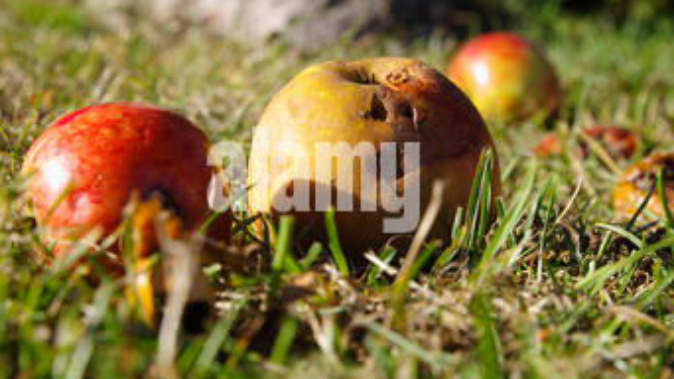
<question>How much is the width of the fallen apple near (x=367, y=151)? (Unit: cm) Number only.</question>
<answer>7.8</answer>
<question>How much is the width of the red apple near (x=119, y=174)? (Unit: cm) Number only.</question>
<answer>5.8</answer>
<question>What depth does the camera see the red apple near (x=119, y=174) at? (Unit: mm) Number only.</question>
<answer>374</answer>
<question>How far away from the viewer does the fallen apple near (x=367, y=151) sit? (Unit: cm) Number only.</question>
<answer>39.3</answer>
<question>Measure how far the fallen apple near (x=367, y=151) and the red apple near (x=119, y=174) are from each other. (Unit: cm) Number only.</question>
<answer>7.9</answer>
